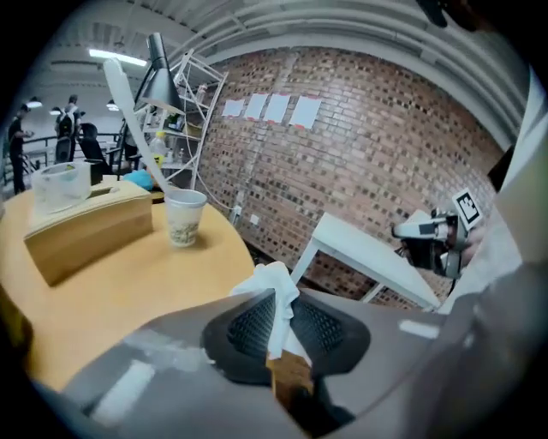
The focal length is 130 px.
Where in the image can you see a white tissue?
(278, 276)

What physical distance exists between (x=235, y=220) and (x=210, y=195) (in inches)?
22.09

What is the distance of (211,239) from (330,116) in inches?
49.82

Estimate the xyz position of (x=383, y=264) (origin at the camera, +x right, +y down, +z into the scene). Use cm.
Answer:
(48.9, 19.0, 49.4)

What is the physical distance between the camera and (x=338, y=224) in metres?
0.846

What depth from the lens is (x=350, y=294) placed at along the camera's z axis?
1.115 meters

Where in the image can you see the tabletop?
(112, 287)

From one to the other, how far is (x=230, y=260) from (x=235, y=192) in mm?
1332

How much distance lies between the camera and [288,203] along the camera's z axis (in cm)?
119.8

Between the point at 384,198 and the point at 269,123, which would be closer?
the point at 384,198

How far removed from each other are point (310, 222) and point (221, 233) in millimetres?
943

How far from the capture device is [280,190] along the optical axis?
1.206 m

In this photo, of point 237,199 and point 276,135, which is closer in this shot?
point 276,135

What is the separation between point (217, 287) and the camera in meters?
0.182

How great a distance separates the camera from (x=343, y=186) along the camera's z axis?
96.9cm

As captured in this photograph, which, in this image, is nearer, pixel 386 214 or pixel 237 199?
pixel 386 214

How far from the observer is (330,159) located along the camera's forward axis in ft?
3.160

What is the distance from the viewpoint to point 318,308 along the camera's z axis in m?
0.074

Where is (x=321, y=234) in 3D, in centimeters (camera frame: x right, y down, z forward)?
(18.5, 4.6, 54.0)
